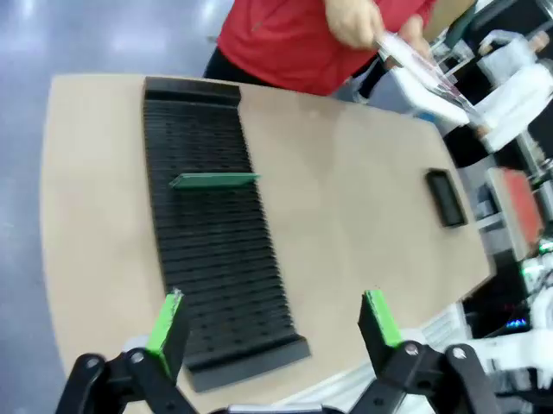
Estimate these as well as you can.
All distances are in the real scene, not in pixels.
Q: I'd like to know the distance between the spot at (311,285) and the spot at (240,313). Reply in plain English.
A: Around 15.3 cm, point to point.
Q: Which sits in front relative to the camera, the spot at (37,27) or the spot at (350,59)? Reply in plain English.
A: Going with the spot at (350,59).
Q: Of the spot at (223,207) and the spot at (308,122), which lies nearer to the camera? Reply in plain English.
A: Looks like the spot at (223,207).
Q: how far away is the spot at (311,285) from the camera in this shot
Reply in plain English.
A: Close to 52.7 cm.
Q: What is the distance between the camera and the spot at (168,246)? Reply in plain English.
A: It's 41.1 cm away.
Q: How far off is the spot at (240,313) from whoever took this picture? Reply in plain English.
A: Approximately 42.3 cm.
